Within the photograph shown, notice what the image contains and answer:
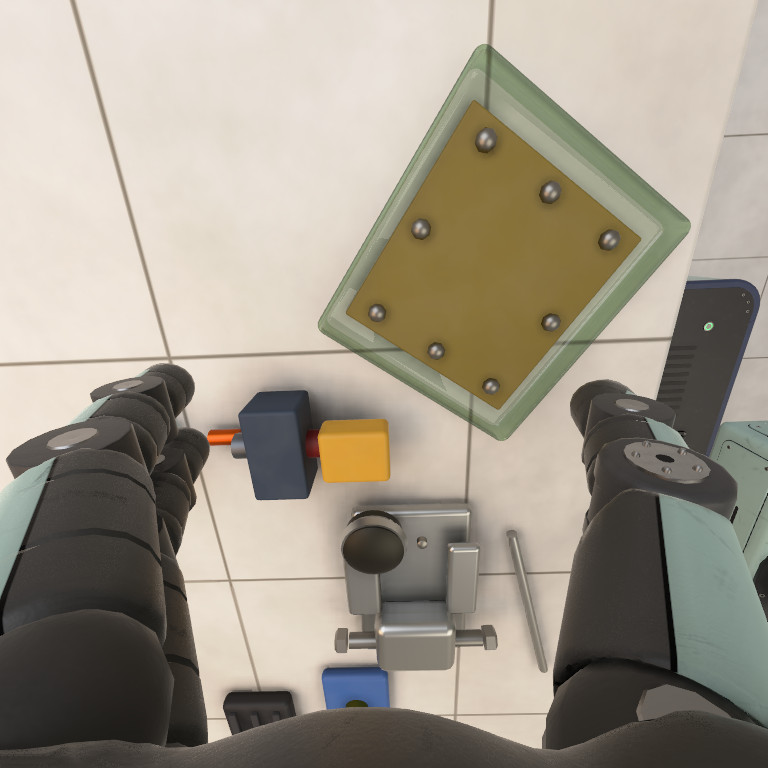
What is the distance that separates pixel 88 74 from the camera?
249 mm

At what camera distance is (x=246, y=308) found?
0.307 metres

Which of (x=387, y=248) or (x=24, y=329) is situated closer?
(x=387, y=248)

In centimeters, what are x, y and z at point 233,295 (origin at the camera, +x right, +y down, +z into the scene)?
(-13.0, -7.6, 30.3)

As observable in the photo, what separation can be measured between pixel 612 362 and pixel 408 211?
228 millimetres

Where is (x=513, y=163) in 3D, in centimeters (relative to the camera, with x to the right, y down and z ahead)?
(9.6, -16.4, 26.1)

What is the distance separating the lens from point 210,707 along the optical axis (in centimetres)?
51.5

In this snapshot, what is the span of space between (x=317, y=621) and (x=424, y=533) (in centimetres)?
20.6

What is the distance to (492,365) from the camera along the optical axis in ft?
1.040

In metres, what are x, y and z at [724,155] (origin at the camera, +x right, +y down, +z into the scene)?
(0.881, -0.591, 0.906)

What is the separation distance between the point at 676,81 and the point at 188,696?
0.407 meters

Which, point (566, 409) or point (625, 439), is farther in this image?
point (566, 409)

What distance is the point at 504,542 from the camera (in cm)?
39.9

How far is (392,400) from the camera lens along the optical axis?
33.7 cm

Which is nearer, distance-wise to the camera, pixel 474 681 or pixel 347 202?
pixel 347 202

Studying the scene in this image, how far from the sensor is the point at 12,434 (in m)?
0.354

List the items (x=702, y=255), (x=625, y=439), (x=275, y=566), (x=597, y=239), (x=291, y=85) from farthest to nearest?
(x=702, y=255), (x=275, y=566), (x=597, y=239), (x=291, y=85), (x=625, y=439)

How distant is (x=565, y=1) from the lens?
9.17 inches

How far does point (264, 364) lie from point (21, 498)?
0.885 ft

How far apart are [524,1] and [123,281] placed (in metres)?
0.363

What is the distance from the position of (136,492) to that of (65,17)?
35.9 centimetres

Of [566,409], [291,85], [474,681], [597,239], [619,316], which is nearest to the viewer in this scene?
[291,85]

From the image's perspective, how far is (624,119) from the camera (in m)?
0.256
